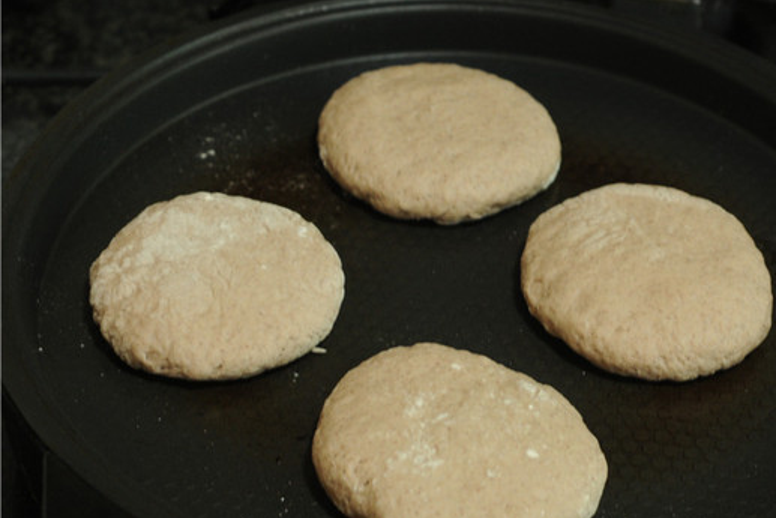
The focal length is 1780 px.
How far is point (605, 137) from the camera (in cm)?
70.6
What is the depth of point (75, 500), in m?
0.54
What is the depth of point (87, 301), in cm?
62.9
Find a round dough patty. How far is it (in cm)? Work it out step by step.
Position in the image: (457, 458)
Opposite edges: (321, 416), (598, 500)
Size in the image = √((598 - 321)² + (500 - 416)²) = 289 px
True size ≈ 9.2 cm
Depth = focal length · true size / size in the image = 1780 · 9.2 / 289 = 56.7 cm
